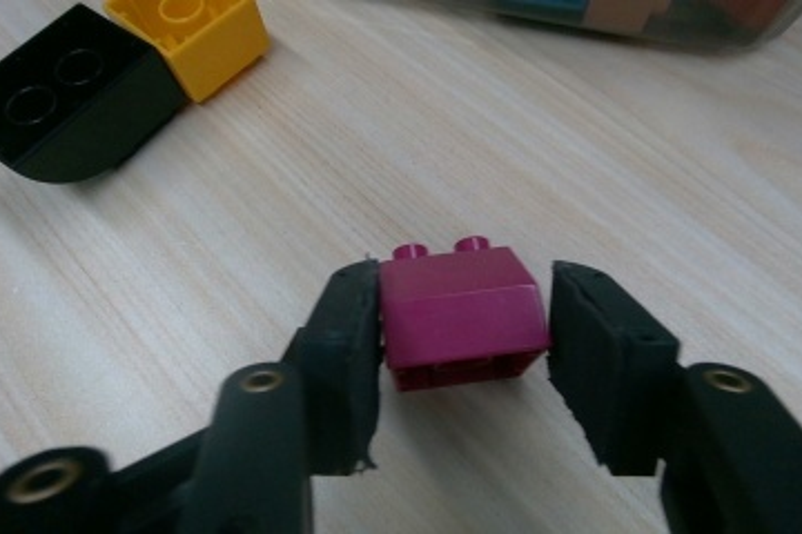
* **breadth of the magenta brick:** 28mm
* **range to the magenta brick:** 85mm
